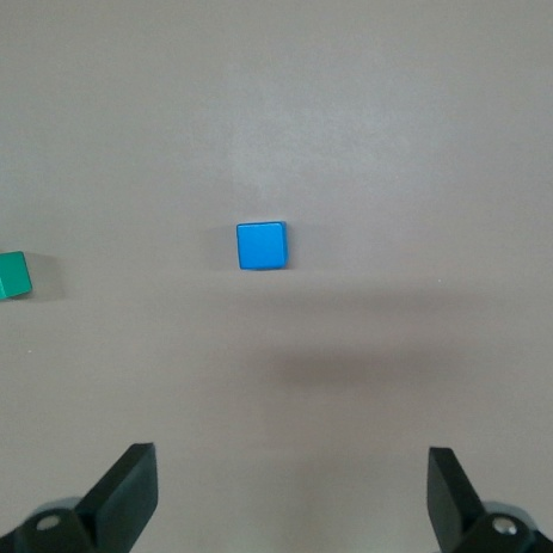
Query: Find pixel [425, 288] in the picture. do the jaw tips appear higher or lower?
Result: Lower.
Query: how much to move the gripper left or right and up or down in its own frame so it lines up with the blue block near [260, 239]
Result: 2.3 inches left, 2.9 inches up.
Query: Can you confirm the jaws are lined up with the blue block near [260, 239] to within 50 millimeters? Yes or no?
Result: No.
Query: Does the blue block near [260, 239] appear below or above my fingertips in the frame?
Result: Above.
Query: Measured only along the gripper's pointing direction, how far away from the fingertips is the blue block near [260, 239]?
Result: Roughly 13.8 inches.
